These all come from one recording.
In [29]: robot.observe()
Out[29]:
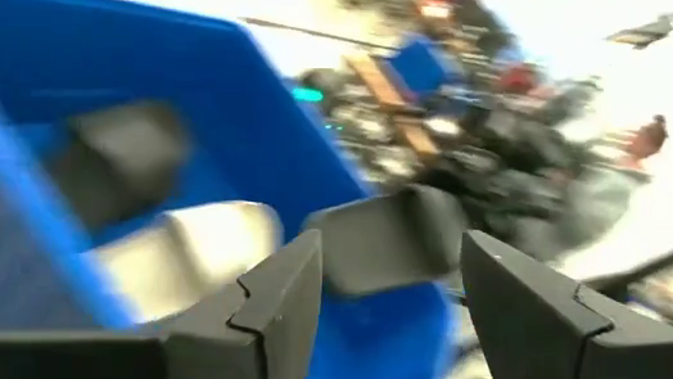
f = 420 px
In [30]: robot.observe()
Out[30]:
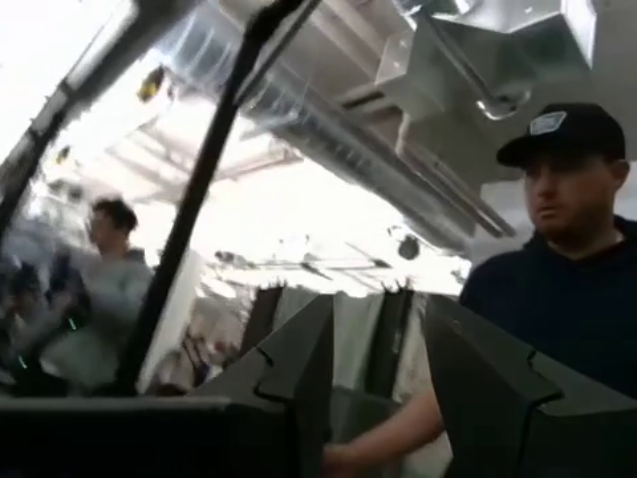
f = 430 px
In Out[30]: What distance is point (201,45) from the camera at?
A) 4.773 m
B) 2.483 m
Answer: B)
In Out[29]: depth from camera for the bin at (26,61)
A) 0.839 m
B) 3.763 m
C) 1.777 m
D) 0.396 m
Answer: D)
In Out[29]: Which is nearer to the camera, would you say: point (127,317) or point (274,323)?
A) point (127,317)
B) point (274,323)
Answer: B)
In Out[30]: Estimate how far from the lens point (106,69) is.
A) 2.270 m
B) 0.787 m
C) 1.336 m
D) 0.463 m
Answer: A)
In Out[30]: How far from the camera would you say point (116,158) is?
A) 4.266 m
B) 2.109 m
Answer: A)
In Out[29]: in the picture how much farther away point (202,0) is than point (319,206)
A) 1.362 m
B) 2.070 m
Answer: B)
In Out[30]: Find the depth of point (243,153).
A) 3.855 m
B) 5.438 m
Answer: A)
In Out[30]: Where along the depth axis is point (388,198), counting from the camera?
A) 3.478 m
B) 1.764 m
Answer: A)
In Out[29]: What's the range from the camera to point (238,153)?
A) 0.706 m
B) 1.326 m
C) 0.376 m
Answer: A)
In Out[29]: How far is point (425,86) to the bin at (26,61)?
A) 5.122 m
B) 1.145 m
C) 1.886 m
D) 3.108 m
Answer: C)
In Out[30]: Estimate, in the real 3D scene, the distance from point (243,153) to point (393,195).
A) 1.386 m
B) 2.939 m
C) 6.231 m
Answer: A)
